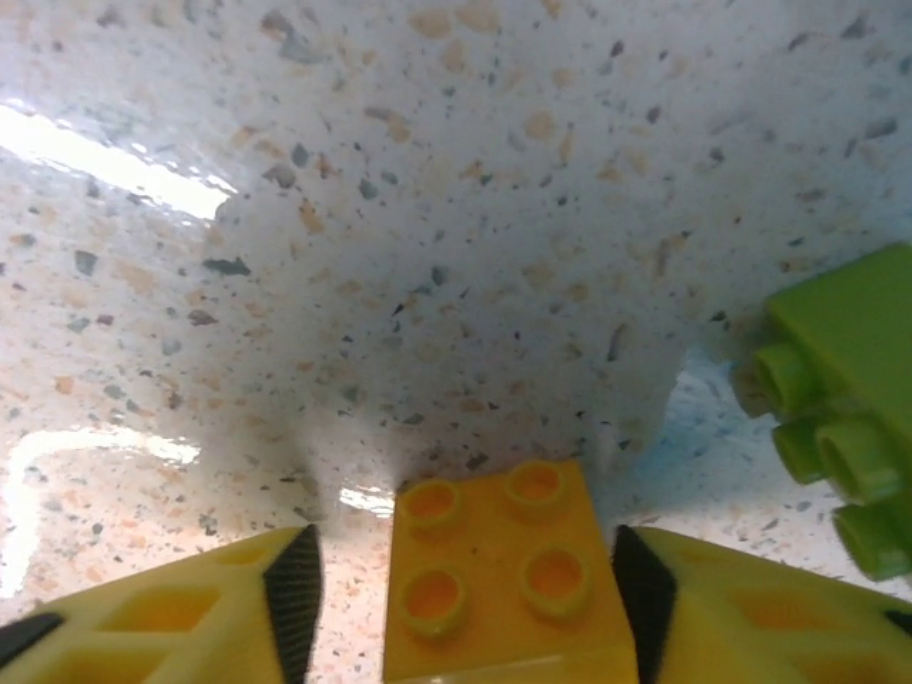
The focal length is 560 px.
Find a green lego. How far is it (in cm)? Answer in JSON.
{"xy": [834, 366], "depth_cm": 6.6}
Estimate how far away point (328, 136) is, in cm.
6.4
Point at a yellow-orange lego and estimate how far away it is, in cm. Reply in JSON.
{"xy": [505, 594], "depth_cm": 7.1}
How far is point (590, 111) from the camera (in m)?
0.06
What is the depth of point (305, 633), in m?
0.09
